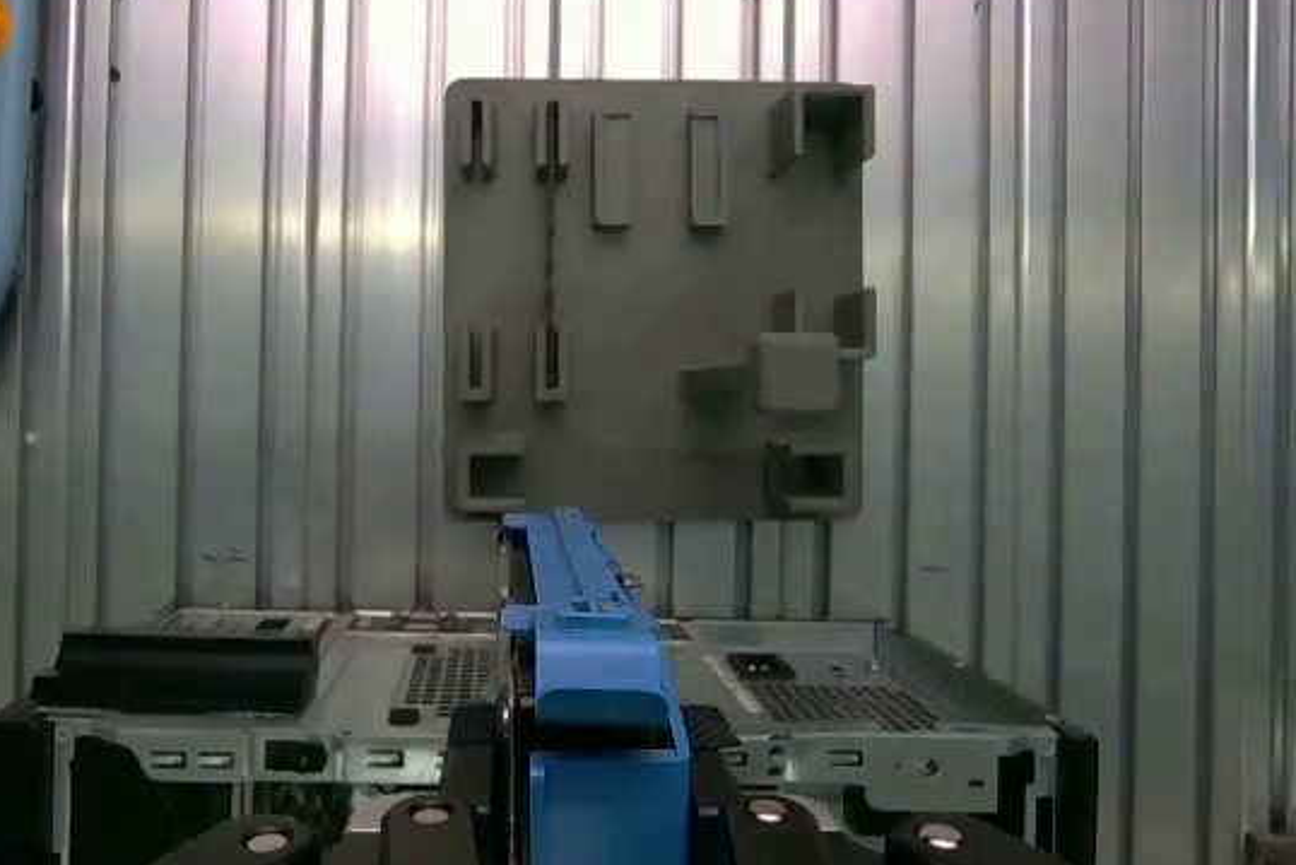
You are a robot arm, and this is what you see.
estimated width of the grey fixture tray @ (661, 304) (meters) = 0.201
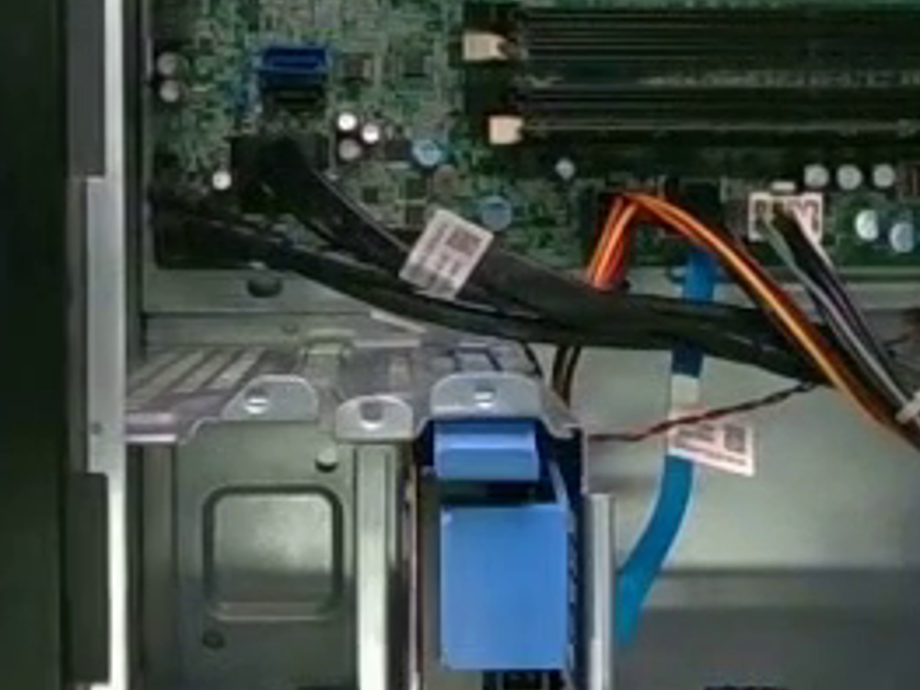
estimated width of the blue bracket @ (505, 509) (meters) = 0.022
